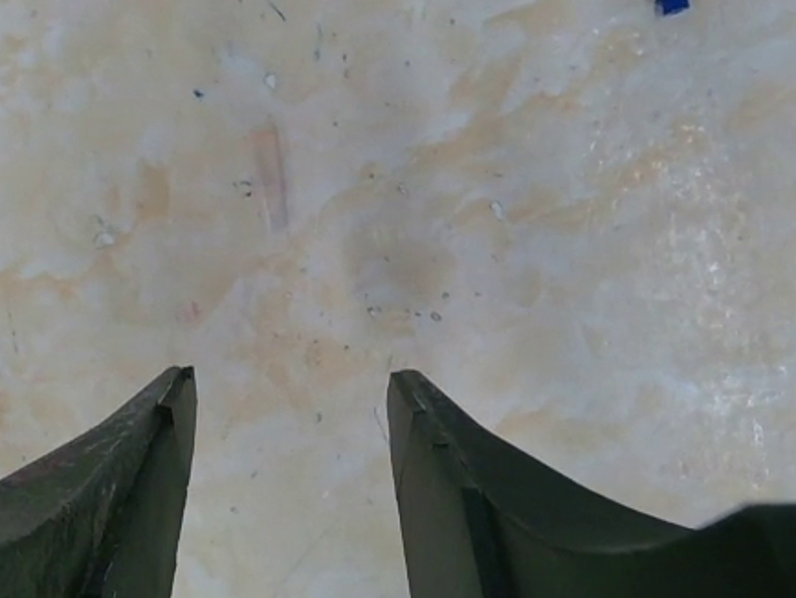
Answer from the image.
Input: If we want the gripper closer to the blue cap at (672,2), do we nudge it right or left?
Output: right
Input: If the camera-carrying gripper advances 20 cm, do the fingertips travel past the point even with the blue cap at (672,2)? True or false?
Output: true
